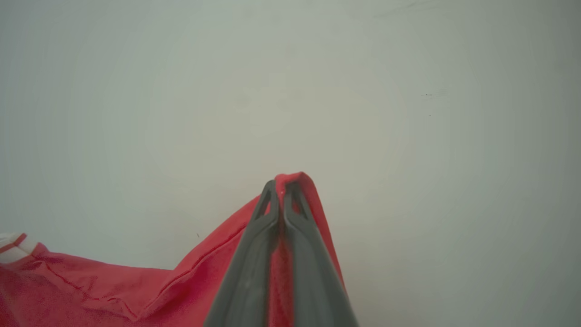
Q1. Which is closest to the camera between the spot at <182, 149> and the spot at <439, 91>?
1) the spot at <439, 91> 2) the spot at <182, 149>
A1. 1

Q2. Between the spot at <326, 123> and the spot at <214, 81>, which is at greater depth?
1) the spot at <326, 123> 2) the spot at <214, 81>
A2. 2

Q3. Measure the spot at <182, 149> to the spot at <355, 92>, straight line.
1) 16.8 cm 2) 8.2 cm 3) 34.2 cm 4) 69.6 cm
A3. 3

